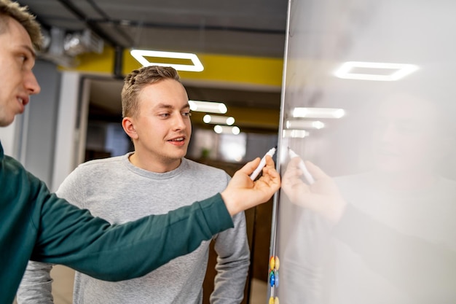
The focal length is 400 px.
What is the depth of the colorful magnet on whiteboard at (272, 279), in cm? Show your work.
Edge pixels: (272, 270), (271, 286)
Actual size ~ 4.4 cm
Size in pixels = sqrt((272 - 271)**2 + (286 - 270)**2) = 16 px
Distance = focal length * actual size / size in pixels = 400 * 4.4 / 16 = 110.0 cm
